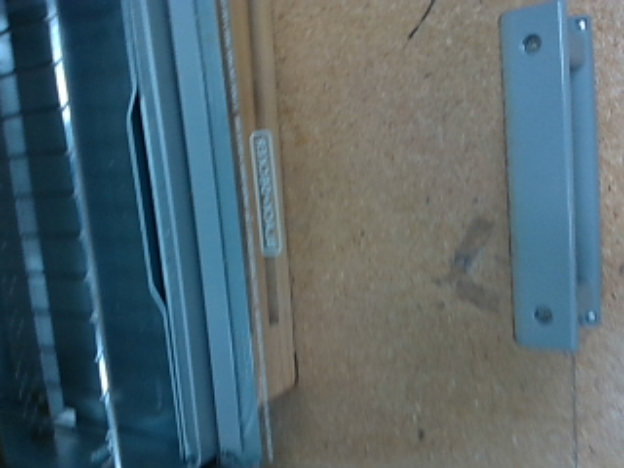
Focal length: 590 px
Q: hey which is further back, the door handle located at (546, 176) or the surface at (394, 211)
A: Looks like the surface at (394, 211).
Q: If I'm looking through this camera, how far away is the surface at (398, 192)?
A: Maybe 32.0 cm.
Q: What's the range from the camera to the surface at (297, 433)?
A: About 38.1 cm.
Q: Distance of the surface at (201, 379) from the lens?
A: 30.7 cm from the camera.
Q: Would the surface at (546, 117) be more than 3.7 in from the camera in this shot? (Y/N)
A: Y.
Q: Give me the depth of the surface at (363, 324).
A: 34.3 cm from the camera.
